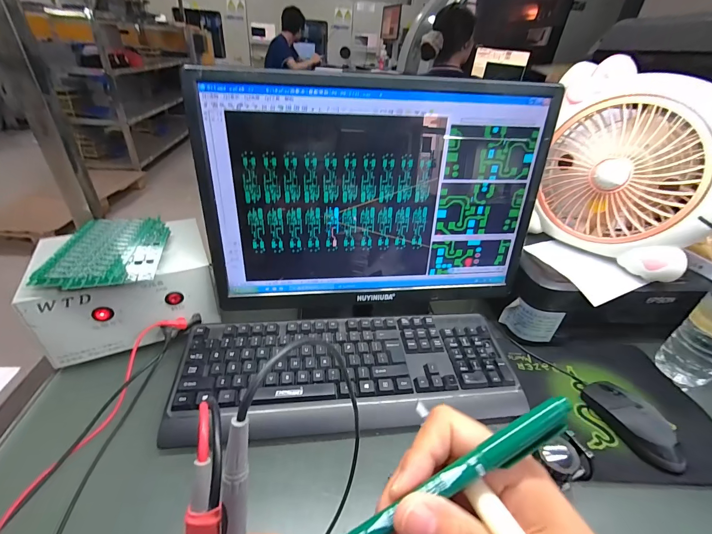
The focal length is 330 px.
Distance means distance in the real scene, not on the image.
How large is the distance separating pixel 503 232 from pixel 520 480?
385 mm

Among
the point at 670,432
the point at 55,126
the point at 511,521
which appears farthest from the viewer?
the point at 55,126

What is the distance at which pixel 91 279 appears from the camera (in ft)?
1.21

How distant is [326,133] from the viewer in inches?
32.89

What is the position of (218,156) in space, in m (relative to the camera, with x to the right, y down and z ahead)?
(-0.158, -0.127, 0.375)

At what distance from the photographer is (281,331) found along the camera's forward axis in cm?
46.2

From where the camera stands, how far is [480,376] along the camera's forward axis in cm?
43.0

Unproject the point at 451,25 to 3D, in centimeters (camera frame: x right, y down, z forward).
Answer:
(43.1, -109.3, 148.2)

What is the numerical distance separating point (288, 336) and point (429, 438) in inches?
12.81

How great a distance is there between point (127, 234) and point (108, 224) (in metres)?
0.04

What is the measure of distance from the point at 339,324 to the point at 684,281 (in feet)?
1.84

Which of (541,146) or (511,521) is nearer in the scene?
(511,521)

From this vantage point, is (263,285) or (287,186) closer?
(287,186)

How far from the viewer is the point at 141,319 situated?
1.460 feet

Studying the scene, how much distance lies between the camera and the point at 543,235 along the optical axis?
0.56 metres

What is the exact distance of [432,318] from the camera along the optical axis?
0.51 m

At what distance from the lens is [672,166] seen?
42.4cm

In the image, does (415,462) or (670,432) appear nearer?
(415,462)

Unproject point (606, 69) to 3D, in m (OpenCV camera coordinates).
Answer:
(0.336, -0.265, 0.440)

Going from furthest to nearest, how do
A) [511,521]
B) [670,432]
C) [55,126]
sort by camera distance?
[55,126]
[670,432]
[511,521]

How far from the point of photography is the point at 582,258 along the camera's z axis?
1.796 ft

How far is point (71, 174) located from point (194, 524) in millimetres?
536

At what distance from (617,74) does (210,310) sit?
2.154 feet
